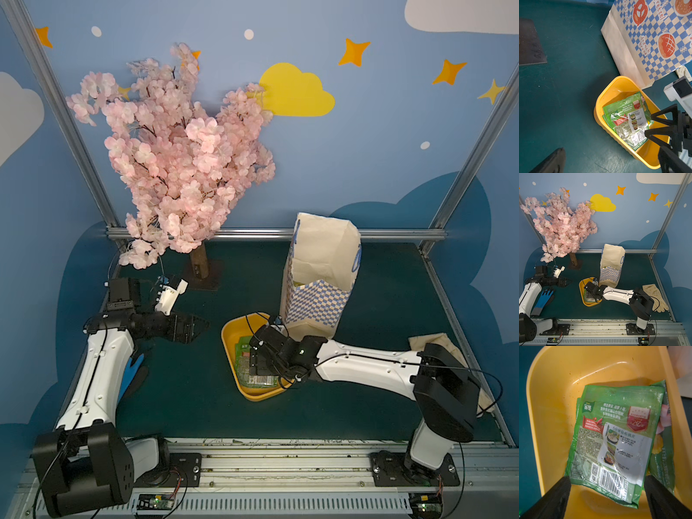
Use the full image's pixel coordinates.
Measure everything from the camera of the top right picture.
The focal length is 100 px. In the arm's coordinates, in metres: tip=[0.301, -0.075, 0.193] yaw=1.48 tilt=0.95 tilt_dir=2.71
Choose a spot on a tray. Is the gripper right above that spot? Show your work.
Tray: at (619, 85)
Going straight down, the gripper lands at: (583, 139)
Gap right in the image ~ 0.098 m
Gap up in the image ~ 0.154 m
Image right, in the arm's axes = (cos(yaw), sin(yaw)) = (cos(1.48), sin(1.48)) = (0.091, 0.996)
Image up, in the arm's axes = (-sin(yaw), cos(yaw)) = (-0.996, 0.091)
Move = gap right * image right + gap up * image up = 0.098 * (0.091, 0.996) + 0.154 * (-0.996, 0.091) = (-0.144, 0.112) m
Target = tip + move = (0.301, -0.075) + (-0.144, 0.112) = (0.157, 0.037) m
Length of the move = sqrt((-0.144)**2 + 0.112**2) = 0.182 m
Lined up (within 0.02 m)? 0.182 >= 0.02, so no
